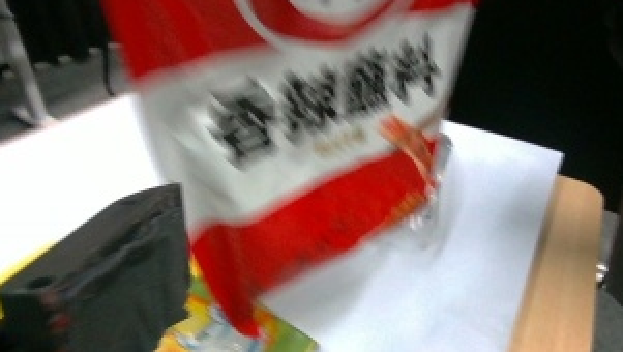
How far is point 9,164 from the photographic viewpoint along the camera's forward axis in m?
0.447

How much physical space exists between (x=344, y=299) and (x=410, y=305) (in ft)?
0.154

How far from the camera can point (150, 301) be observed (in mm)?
76

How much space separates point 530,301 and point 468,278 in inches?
2.34

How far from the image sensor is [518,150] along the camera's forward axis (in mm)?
492

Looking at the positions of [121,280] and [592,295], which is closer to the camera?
[121,280]

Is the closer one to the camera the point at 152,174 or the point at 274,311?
the point at 274,311

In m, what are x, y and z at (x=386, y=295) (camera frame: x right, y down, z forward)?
(0.054, 0.086, 0.316)

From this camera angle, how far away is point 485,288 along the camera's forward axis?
32.2 cm

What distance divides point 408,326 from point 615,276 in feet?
0.733

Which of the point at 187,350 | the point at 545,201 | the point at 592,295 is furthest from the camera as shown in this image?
the point at 545,201

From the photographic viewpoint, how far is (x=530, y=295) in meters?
0.343

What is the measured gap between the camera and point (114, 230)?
0.235 feet

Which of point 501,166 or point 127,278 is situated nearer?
point 127,278

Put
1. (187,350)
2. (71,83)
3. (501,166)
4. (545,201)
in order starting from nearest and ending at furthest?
(187,350) < (545,201) < (501,166) < (71,83)

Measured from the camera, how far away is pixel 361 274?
1.090 feet

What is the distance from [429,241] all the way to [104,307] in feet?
1.071

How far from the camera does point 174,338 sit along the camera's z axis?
258 millimetres

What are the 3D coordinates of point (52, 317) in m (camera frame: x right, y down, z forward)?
(-0.031, 0.017, 0.056)

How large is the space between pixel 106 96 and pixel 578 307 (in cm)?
212.1

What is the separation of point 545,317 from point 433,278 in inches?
3.65

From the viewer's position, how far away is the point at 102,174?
43.5 centimetres

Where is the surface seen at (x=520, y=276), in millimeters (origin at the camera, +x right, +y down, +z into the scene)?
(163, 78, 333)
